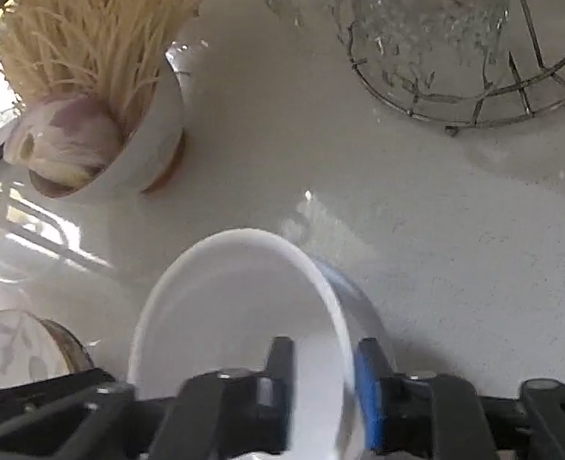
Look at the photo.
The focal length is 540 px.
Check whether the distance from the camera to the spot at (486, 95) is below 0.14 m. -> no
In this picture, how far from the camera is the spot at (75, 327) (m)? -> Approximately 0.355 m.
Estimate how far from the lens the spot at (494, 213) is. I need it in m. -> Looks like 0.239 m.
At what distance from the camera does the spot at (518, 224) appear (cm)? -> 23.1 cm or so.
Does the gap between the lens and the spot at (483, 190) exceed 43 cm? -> no
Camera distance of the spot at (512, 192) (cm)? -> 23.8 cm from the camera.
